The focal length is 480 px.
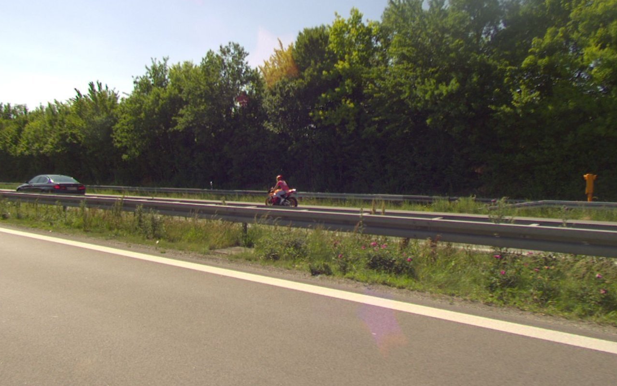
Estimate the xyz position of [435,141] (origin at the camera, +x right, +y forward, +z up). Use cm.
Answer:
(770, 3022, 309)

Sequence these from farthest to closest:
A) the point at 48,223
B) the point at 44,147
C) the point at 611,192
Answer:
the point at 44,147 → the point at 611,192 → the point at 48,223

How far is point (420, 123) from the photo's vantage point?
34.1m

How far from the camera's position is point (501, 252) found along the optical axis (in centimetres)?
700

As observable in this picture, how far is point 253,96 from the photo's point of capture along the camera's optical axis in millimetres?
41382

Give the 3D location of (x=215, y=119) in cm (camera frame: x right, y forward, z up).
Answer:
(-773, 3923, 587)

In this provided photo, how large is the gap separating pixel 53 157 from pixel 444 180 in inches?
1847

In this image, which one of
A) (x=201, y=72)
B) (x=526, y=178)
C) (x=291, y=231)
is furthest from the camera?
(x=201, y=72)

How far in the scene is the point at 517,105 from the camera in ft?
90.3

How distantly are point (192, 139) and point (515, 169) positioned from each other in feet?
88.9

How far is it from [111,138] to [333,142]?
25.2m

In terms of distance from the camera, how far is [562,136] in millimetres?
27318

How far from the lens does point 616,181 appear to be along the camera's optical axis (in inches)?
992

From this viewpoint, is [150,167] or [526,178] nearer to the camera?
[526,178]

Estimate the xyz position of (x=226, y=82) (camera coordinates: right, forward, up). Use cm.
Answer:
(-683, 3917, 889)

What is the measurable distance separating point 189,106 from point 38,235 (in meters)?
30.1

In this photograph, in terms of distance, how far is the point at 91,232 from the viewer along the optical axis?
1145 cm

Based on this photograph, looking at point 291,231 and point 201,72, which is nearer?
point 291,231

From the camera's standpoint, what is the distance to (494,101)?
2805cm

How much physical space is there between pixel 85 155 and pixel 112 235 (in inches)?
1920

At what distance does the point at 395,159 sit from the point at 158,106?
23.9m

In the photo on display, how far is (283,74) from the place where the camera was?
117 feet
